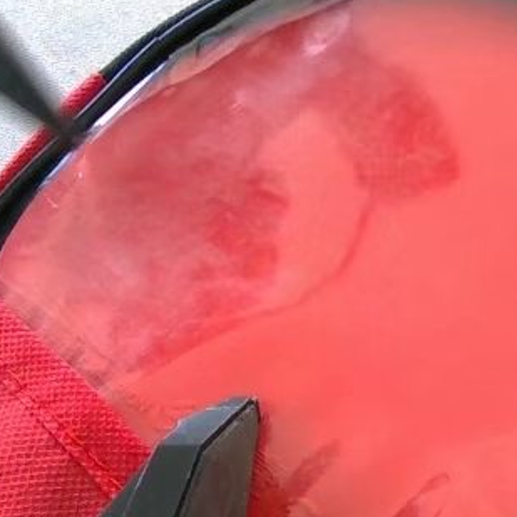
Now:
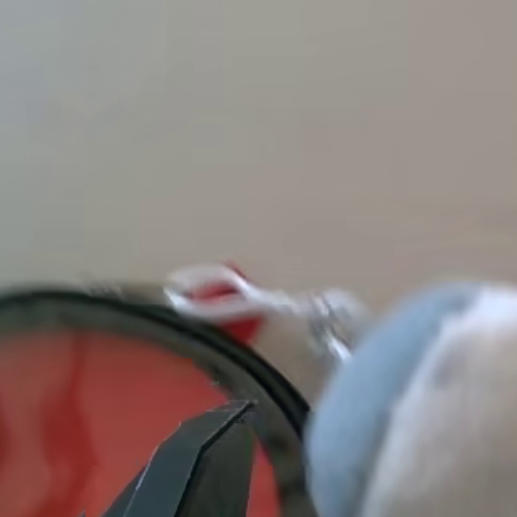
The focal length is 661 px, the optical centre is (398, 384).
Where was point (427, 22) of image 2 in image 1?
out of view
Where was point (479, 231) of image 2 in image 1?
out of view
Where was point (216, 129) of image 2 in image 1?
out of view
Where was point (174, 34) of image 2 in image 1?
out of view
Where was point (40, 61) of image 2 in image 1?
out of view
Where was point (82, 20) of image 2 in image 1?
out of view
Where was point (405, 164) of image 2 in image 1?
out of view
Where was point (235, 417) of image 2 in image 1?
on the gripper
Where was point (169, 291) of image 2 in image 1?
out of view
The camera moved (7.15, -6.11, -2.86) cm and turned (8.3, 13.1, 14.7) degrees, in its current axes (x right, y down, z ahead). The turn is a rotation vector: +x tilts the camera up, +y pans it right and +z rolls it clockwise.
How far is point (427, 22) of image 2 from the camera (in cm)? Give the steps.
In image 1: out of view, so can't triangulate
Depth ~ 29.5 cm
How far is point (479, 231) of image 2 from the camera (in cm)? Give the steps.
In image 1: out of view, so can't triangulate
Depth ~ 23.6 cm
